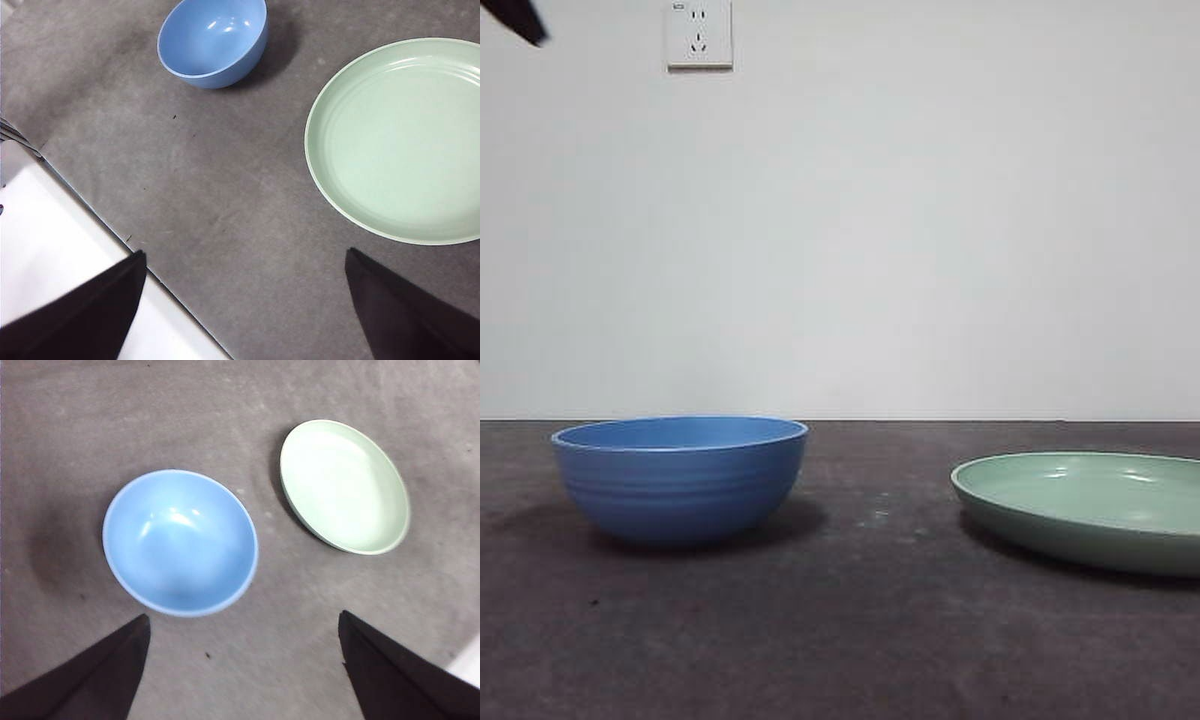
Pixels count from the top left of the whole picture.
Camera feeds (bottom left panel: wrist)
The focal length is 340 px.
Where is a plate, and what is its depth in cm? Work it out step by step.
Location: (346, 486)
Edge pixels: (288, 433), (399, 543)
Size in pixels = √((399 - 288)² + (543 - 433)²) = 156 px
Real size ≈ 20.2 cm
Distance = focal length · real size / size in pixels = 340 · 20.2 / 156 = 44.0 cm
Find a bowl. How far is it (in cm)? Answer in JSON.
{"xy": [179, 543], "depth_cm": 34.4}
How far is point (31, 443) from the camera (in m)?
0.336
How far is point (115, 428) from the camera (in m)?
0.377
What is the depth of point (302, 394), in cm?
52.4
